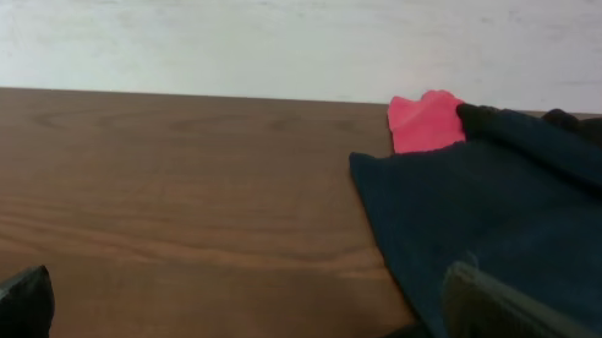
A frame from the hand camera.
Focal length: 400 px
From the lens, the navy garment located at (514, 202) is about 13.2 inches away.
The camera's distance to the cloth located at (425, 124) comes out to 18.3 inches.
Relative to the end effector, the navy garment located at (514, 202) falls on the right.
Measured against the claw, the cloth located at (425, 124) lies right.
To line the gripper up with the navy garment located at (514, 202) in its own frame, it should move 9.0 inches to the right and 4.2 inches down.
